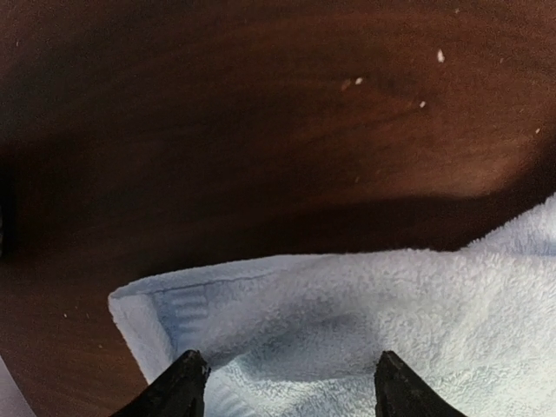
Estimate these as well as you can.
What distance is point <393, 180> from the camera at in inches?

about 3.9 inches

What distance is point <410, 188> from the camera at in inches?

about 3.9 inches

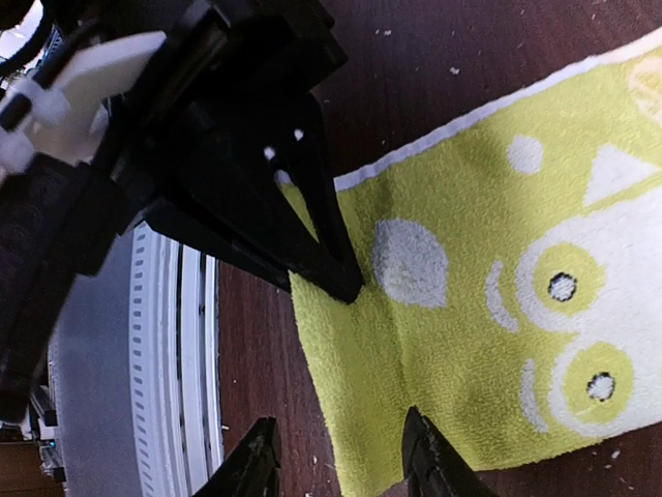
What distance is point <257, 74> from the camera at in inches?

about 3.6 inches

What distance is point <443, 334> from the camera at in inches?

about 4.7 inches

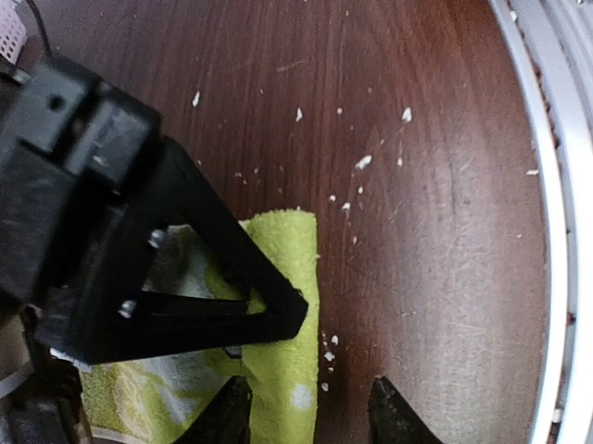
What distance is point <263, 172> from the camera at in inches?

about 5.8 inches

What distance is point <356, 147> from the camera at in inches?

about 5.5 inches

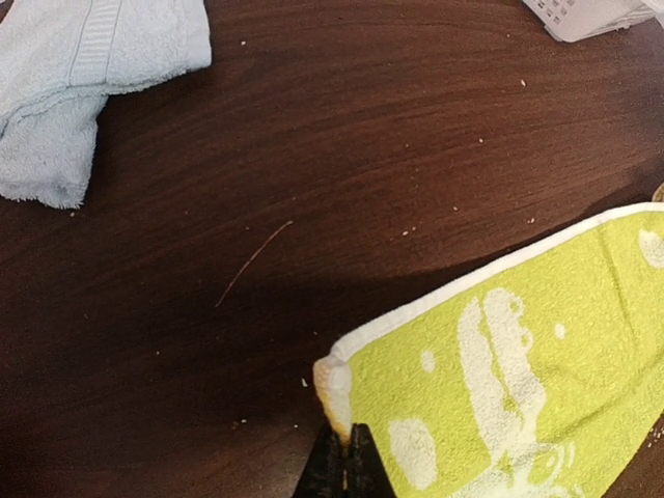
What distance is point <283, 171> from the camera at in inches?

about 6.8 inches

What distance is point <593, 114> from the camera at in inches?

about 8.9 inches

